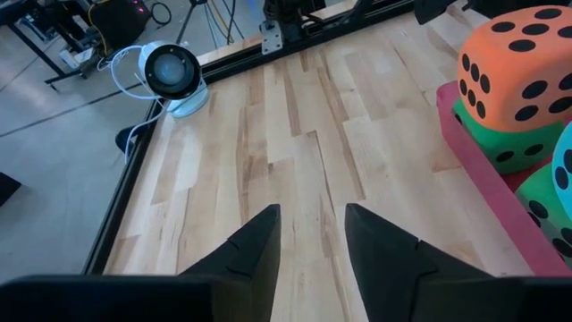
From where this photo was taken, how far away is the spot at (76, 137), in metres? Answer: I'd say 2.855 metres.
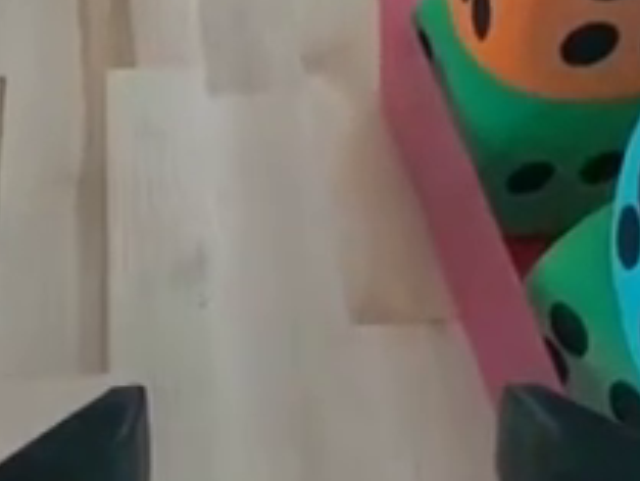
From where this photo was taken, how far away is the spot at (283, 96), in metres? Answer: I'd say 0.431 metres.
